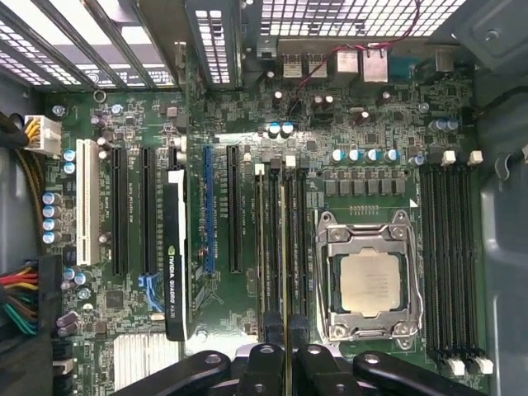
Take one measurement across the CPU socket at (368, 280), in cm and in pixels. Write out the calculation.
Actual size ≈ 8.3 cm
Edge pixels: (368, 225), (370, 339)
Size in pixels = sqrt((370 - 368)^2 + (339 - 225)^2) = 114 px
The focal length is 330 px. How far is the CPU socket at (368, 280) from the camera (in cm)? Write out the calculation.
Depth = focal length * actual size / size in pixels = 330 * 8.3 / 114 = 24.0 cm
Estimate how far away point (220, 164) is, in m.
0.239
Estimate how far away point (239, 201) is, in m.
0.237
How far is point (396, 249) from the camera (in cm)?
23.5
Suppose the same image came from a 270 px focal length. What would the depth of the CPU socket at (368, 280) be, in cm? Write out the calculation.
Depth = focal length * actual size / size in pixels = 270 * 8.3 / 114 = 19.7 cm
